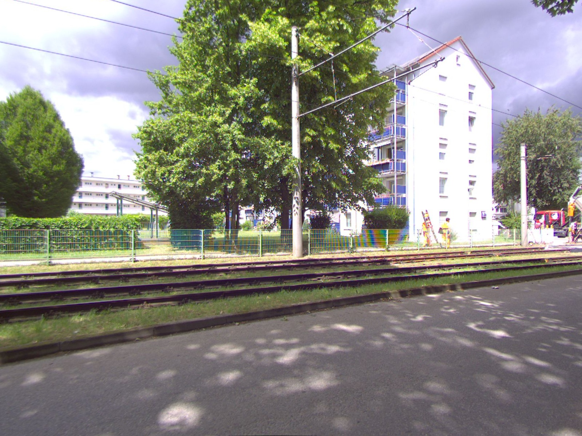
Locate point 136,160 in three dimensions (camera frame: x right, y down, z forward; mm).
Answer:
(-6359, -2299, 14494)

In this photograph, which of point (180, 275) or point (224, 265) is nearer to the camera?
point (180, 275)

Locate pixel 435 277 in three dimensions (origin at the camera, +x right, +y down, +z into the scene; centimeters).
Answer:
(347, 138, 874)

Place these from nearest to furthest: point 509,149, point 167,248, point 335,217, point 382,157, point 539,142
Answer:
point 167,248, point 382,157, point 335,217, point 539,142, point 509,149

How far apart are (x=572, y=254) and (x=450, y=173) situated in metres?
14.1

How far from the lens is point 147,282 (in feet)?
26.4

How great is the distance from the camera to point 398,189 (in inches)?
1178

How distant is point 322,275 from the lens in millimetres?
10461

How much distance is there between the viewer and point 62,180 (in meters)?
33.9

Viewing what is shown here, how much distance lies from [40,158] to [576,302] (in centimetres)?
3612

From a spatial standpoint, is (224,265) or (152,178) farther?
(152,178)

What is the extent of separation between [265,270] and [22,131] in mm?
30968

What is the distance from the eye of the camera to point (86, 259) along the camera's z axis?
11503 mm

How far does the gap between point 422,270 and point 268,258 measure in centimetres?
550

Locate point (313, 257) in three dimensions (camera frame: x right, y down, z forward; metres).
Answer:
(0.90, 1.53, 14.52)

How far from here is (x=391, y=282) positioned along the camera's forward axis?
8483 mm

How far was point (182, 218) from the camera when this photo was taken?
697 inches

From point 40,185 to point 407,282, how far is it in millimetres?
33113

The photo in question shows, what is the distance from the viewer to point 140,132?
1561 cm

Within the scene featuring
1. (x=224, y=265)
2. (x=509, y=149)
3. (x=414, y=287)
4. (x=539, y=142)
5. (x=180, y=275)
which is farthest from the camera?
(x=509, y=149)

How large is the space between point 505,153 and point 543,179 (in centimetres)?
690

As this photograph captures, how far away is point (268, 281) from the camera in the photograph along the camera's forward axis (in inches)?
362

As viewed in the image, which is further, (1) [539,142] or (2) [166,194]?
(1) [539,142]
